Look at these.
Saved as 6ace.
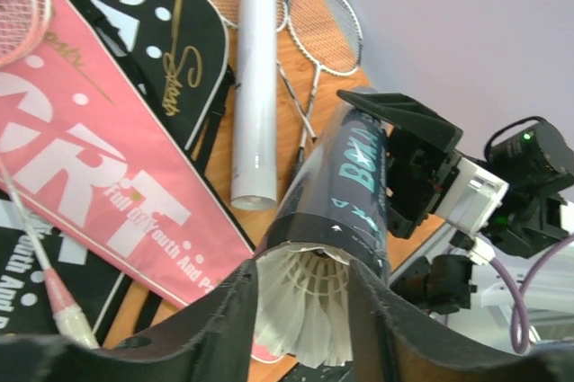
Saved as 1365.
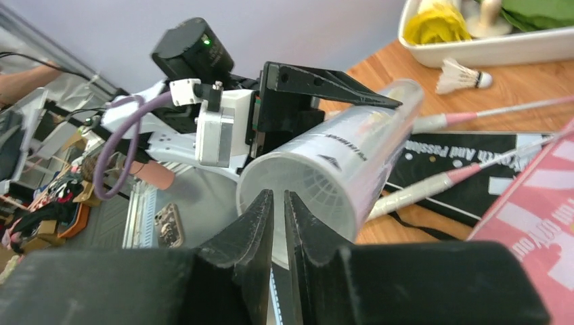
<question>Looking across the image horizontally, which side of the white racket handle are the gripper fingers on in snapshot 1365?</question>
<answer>Left.</answer>
